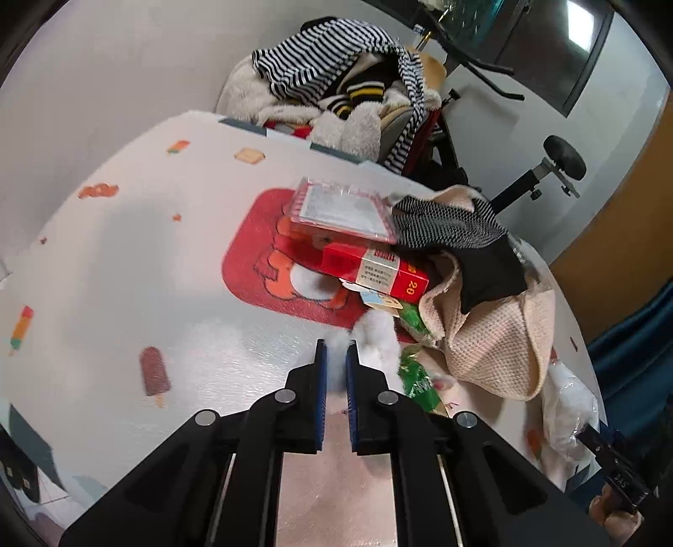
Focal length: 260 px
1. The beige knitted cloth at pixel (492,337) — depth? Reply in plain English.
The depth of the beige knitted cloth at pixel (492,337) is 0.184 meters.
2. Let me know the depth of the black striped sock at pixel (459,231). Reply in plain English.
The distance between the camera and the black striped sock at pixel (459,231) comes out to 0.201 meters.
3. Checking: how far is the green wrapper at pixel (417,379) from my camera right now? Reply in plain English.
The green wrapper at pixel (417,379) has a depth from the camera of 0.171 meters.
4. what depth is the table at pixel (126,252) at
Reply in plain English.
The estimated depth of the table at pixel (126,252) from the camera is 0.182 meters.
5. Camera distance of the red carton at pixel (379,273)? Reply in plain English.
By my estimate, the red carton at pixel (379,273) is 0.208 meters from the camera.
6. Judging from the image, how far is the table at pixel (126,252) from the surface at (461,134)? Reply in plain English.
As the crow flies, the table at pixel (126,252) to the surface at (461,134) is 1.417 meters.
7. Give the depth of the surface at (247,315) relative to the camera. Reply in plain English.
The distance between the camera and the surface at (247,315) comes out to 0.195 meters.
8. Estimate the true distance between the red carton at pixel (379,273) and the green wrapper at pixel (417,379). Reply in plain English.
The distance separating the red carton at pixel (379,273) and the green wrapper at pixel (417,379) is roughly 0.089 meters.
